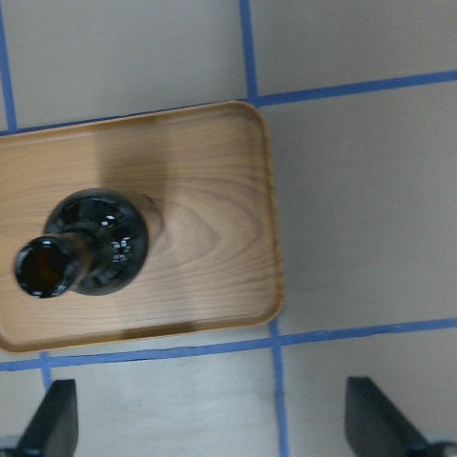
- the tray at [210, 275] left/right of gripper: Right
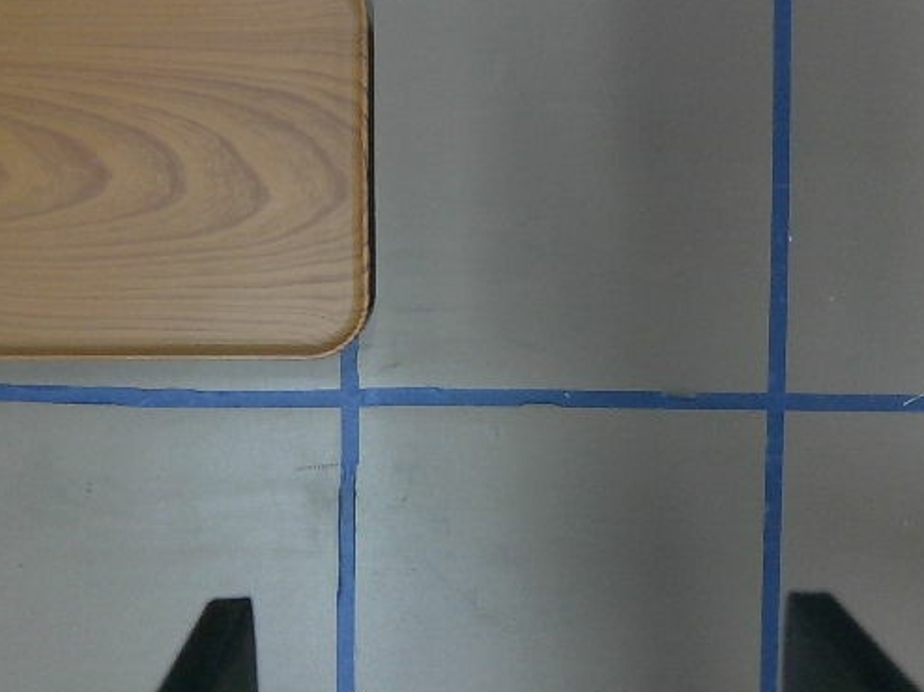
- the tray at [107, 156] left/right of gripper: Left
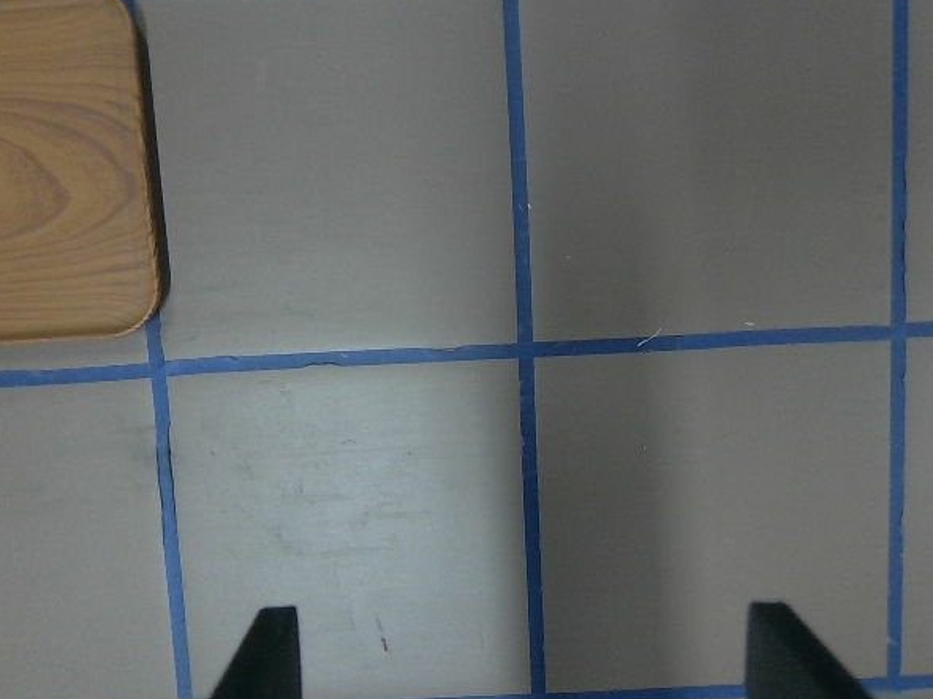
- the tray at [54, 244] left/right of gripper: Left
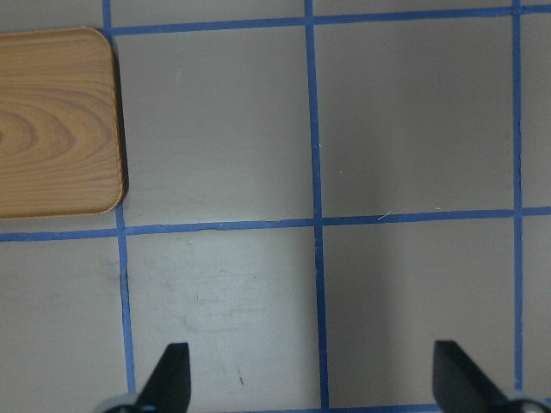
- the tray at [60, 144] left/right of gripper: Left
